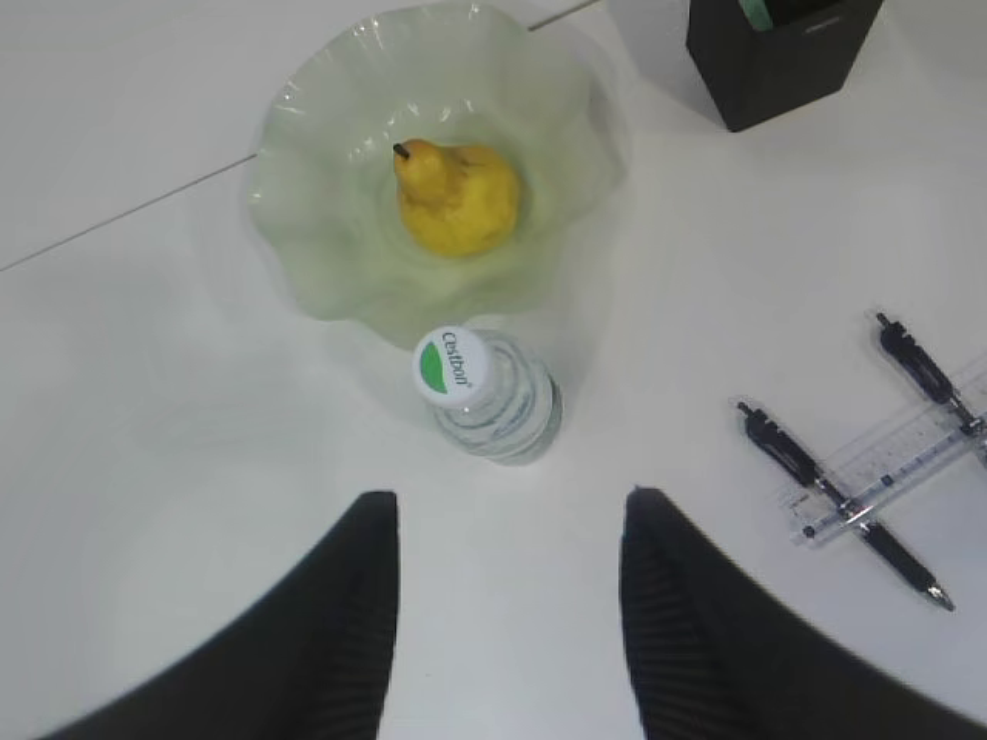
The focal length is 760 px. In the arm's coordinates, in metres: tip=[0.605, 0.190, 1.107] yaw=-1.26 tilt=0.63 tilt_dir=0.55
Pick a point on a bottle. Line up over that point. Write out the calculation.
Bottle: pixel (492, 396)
Where the gripper would land: (597, 539)
Offset right in the picture ≈ -0.034 m
Offset up in the picture ≈ 0.055 m
Picture right, in the arm's axes = (cos(yaw), sin(yaw)) = (cos(-1.26), sin(-1.26)) = (0.306, -0.952)
Picture up, in the arm's axes = (-sin(yaw), cos(yaw)) = (0.952, 0.306)
Move = offset right × picture right + offset up × picture up = -0.034 × (0.306, -0.952) + 0.055 × (0.952, 0.306) = (0.042, 0.049) m
Target = tip + move = (0.605, 0.190) + (0.042, 0.049) = (0.647, 0.239) m
Distance to move = √(0.042² + 0.049²) = 0.065 m
Lined up to begin with (within 0.02 m)? 0.065 ≥ 0.02, so no
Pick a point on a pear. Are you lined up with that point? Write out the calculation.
Pear: pixel (457, 198)
Where the gripper would land: (597, 539)
Offset right in the picture ≈ -0.072 m
Offset up in the picture ≈ 0.186 m
Picture right, in the arm's axes = (cos(yaw), sin(yaw)) = (cos(-1.26), sin(-1.26)) = (0.306, -0.952)
Picture up, in the arm's axes = (-sin(yaw), cos(yaw)) = (0.952, 0.306)
Move = offset right × picture right + offset up × picture up = -0.072 × (0.306, -0.952) + 0.186 × (0.952, 0.306) = (0.155, 0.125) m
Target = tip + move = (0.605, 0.190) + (0.155, 0.125) = (0.760, 0.315) m
Distance to move = √(0.155² + 0.125²) = 0.199 m
Lined up (within 0.02 m)? 0.199 ≥ 0.02, so no
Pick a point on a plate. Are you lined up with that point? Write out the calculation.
Plate: pixel (309, 233)
Where the gripper would land: (597, 539)
Offset right in the picture ≈ -0.174 m
Offset up in the picture ≈ 0.184 m
Picture right, in the arm's axes = (cos(yaw), sin(yaw)) = (cos(-1.26), sin(-1.26)) = (0.306, -0.952)
Picture up, in the arm's axes = (-sin(yaw), cos(yaw)) = (0.952, 0.306)
Move = offset right × picture right + offset up × picture up = -0.174 × (0.306, -0.952) + 0.184 × (0.952, 0.306) = (0.122, 0.222) m
Target = tip + move = (0.605, 0.190) + (0.122, 0.222) = (0.727, 0.412) m
Distance to move = √(0.122² + 0.222²) = 0.253 m
Lined up (within 0.02 m)? 0.253 ≥ 0.02, so no
